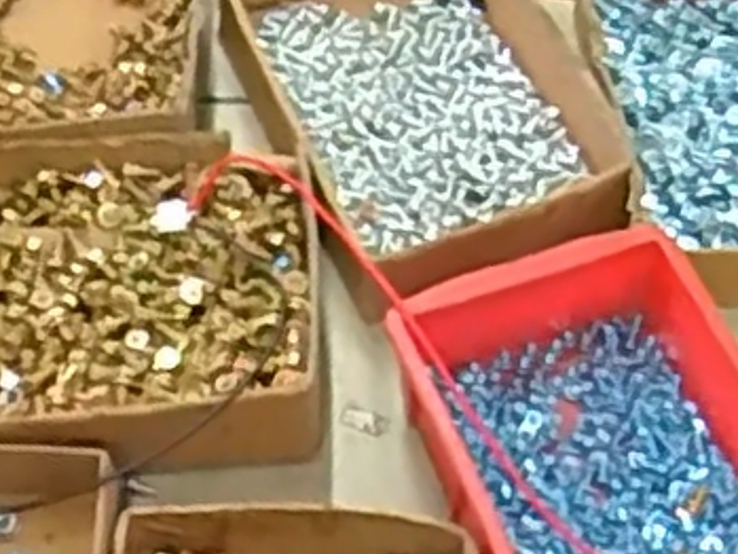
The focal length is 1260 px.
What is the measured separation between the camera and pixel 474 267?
1.762 ft

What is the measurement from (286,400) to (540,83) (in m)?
0.246

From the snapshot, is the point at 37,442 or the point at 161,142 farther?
the point at 161,142

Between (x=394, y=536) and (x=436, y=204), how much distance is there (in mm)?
182

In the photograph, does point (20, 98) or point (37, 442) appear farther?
point (20, 98)

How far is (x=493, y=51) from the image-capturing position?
26.57 inches

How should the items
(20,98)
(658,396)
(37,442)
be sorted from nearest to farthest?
(37,442) → (658,396) → (20,98)

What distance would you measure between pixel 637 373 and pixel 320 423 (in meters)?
0.143

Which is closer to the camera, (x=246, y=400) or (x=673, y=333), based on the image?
(x=246, y=400)

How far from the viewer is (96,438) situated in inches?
19.63

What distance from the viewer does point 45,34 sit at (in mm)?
677

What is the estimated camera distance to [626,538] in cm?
50.7

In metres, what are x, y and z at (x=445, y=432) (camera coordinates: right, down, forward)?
(0.030, 0.061, 0.493)

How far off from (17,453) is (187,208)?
0.139 meters

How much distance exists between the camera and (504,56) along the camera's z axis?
26.42 inches

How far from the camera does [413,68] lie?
2.199 ft

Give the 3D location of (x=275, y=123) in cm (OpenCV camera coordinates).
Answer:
(-4.5, -7.5, 62.1)

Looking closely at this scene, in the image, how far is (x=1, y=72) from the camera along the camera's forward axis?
645 millimetres

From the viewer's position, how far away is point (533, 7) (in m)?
0.670

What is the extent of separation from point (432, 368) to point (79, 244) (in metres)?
0.173

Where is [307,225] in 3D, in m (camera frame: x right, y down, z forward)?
(-0.028, -0.024, 0.574)

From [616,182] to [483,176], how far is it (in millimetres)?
73

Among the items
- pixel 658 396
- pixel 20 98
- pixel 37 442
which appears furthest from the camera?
pixel 20 98
